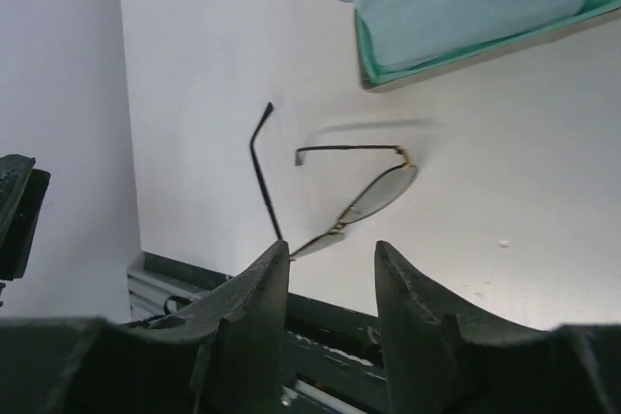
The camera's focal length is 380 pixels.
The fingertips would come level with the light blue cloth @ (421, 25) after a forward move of 7 in.
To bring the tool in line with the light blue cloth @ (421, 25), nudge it right.
